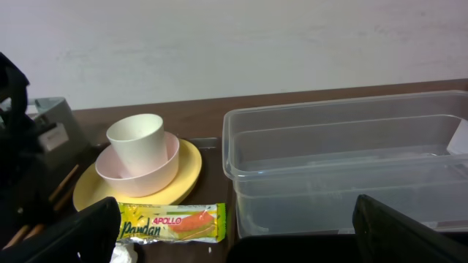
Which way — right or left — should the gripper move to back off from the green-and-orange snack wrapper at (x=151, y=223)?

right

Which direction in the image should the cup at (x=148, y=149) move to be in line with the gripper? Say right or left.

right

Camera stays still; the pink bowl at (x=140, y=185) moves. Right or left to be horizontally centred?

right

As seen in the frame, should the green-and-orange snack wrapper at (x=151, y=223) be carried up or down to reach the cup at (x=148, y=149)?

up

